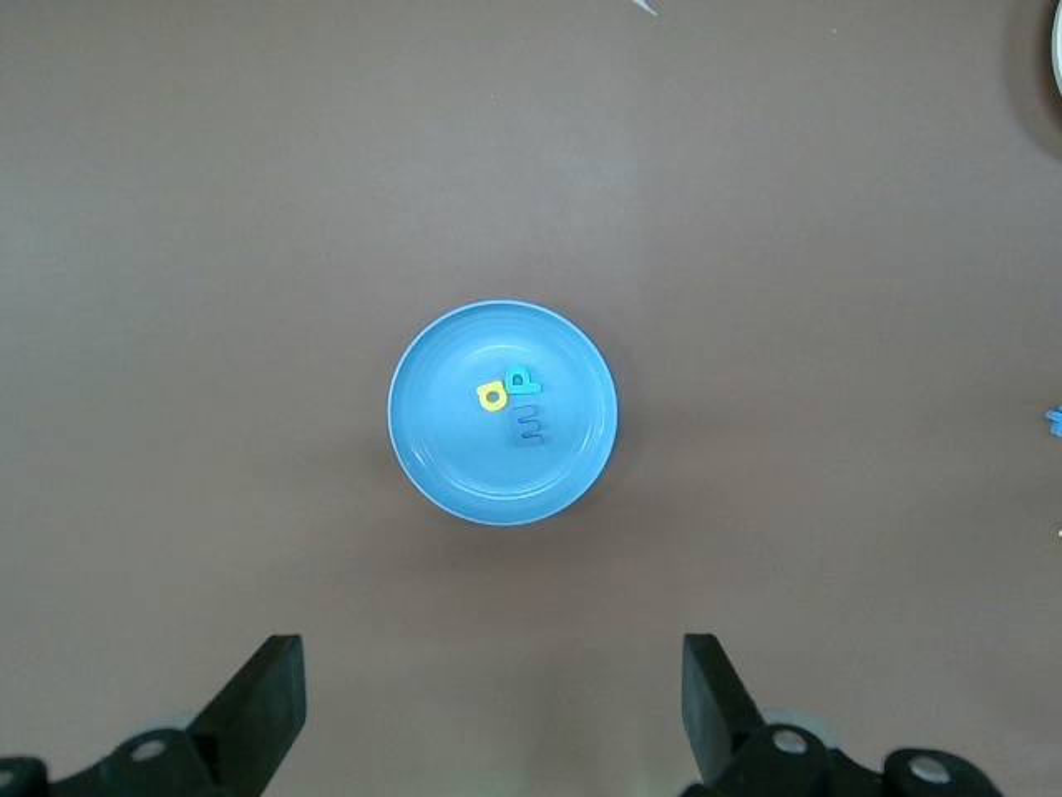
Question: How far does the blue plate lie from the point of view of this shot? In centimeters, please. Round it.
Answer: Looks like 57 cm.

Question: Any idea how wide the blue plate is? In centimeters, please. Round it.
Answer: About 19 cm.

